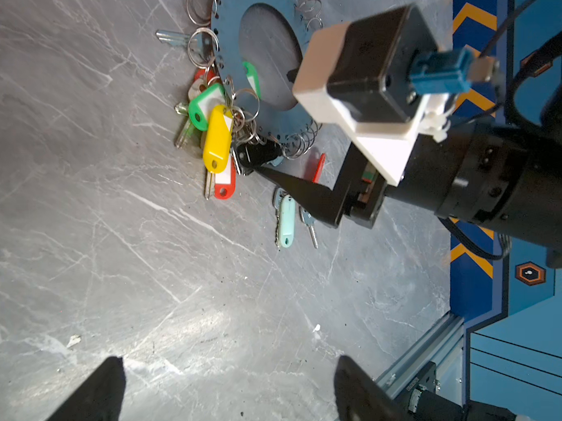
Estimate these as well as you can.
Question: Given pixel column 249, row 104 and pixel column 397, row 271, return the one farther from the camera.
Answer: pixel column 397, row 271

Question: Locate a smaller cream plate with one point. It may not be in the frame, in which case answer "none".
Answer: none

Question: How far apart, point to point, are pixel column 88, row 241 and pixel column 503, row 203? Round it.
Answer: 0.24 meters

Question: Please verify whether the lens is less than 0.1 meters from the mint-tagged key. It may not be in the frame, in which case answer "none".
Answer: no

